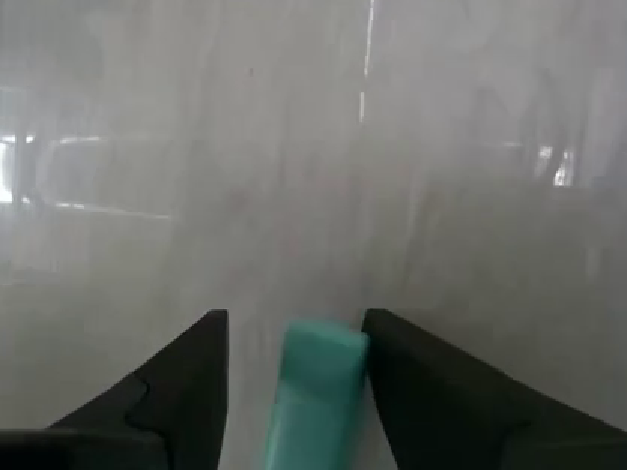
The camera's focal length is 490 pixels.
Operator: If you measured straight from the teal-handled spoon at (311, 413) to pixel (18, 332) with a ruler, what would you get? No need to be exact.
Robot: roughly 3 in
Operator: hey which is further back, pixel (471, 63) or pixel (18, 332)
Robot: pixel (18, 332)
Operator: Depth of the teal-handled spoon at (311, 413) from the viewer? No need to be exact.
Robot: roughly 4 in
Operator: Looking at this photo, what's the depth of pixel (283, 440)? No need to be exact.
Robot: roughly 4 in
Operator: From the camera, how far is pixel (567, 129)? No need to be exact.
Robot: roughly 4 in
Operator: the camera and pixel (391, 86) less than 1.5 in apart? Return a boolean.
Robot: false
